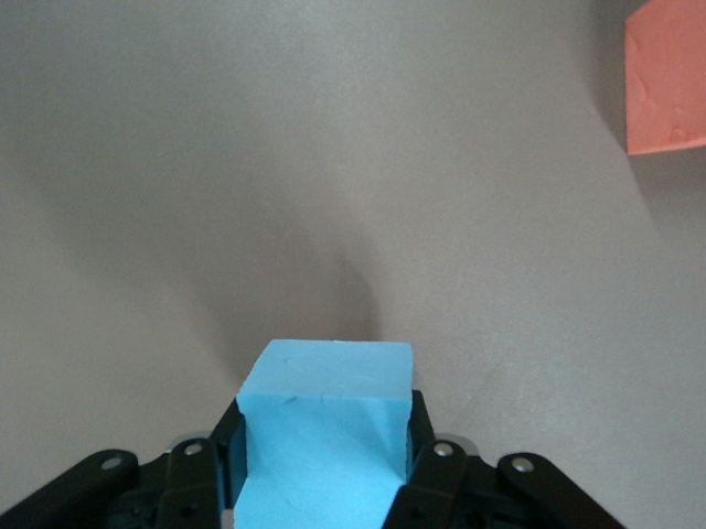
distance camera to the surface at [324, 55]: 20.4 cm
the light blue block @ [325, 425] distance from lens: 13.9 cm
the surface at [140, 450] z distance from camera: 23.1 cm
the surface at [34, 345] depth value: 22.6 cm
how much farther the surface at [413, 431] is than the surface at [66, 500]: 3.6 cm
